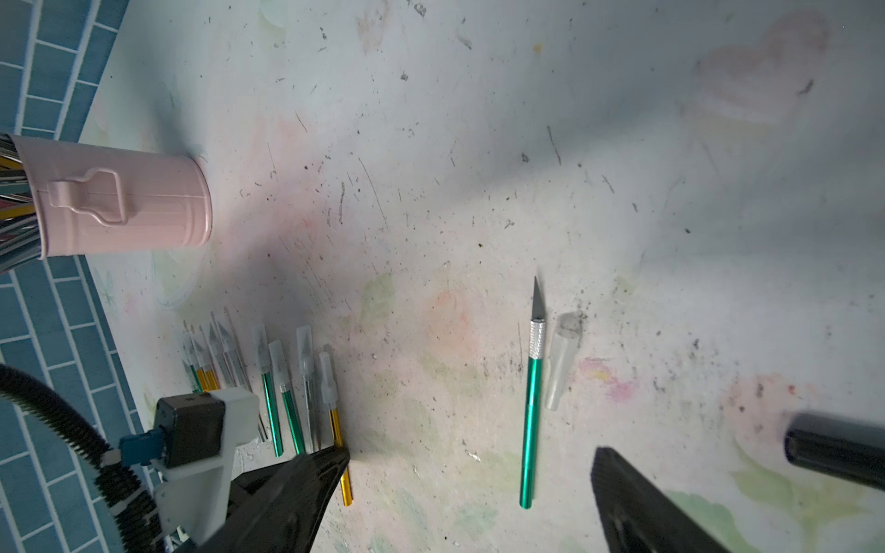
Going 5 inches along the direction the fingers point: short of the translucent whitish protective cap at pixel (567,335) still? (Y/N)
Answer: N
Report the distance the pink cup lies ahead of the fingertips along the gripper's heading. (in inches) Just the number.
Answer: 8.1
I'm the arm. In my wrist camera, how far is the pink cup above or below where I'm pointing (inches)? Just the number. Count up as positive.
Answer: +1.2
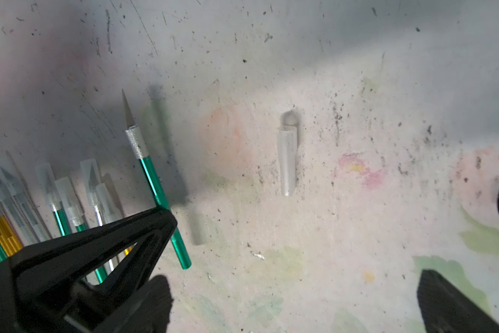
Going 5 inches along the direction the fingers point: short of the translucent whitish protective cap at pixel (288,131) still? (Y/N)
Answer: N
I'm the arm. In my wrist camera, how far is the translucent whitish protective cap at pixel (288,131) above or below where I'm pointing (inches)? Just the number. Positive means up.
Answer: +0.7
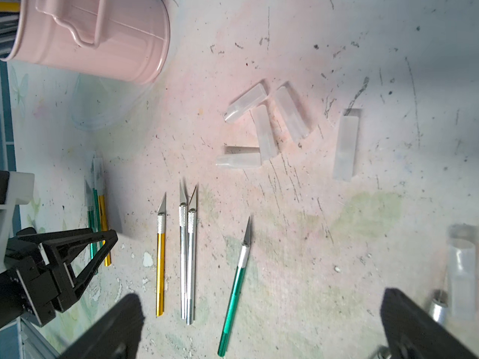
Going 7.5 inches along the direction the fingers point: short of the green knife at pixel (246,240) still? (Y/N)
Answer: N
